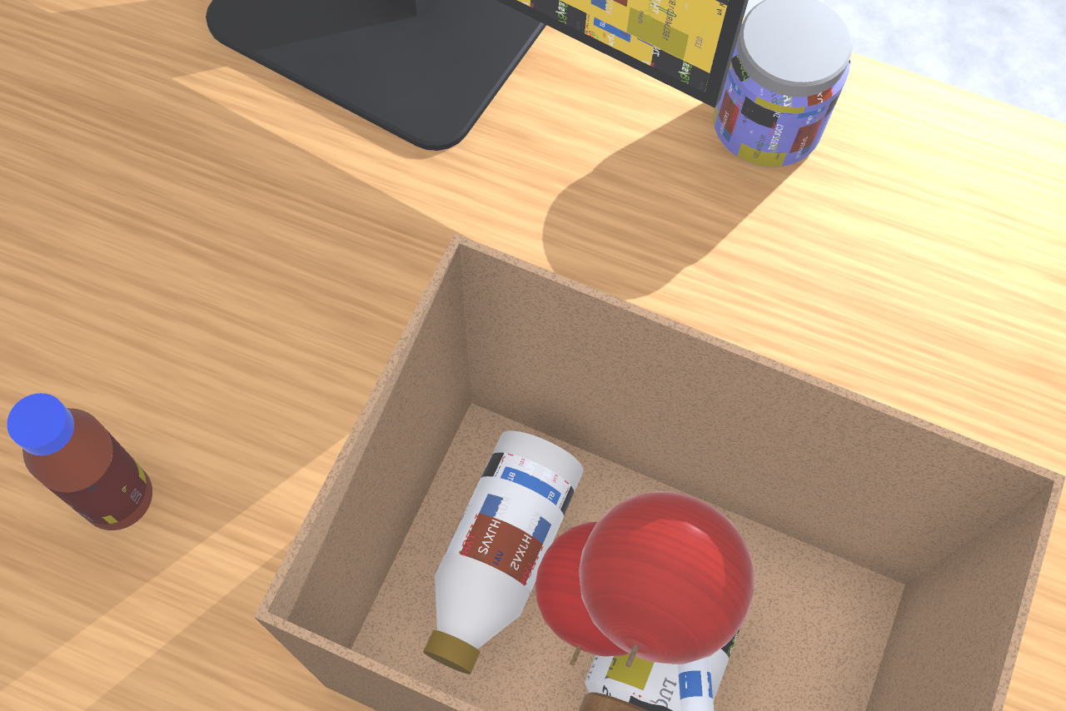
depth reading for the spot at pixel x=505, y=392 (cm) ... 73.1
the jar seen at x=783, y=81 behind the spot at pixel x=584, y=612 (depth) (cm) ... 15.7
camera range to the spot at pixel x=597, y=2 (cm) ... 74.3
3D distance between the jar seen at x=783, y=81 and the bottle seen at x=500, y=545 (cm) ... 34.3
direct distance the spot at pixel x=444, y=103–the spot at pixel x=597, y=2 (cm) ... 15.8
